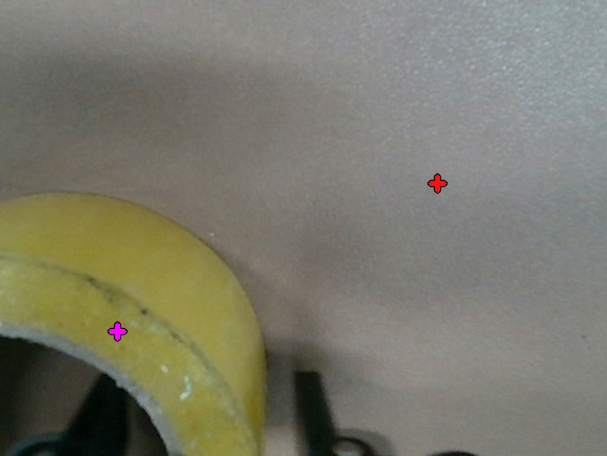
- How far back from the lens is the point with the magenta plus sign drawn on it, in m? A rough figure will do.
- 0.10 m
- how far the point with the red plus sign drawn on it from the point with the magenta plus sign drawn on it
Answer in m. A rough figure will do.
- 0.08 m
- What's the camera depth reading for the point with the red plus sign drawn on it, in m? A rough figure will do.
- 0.14 m
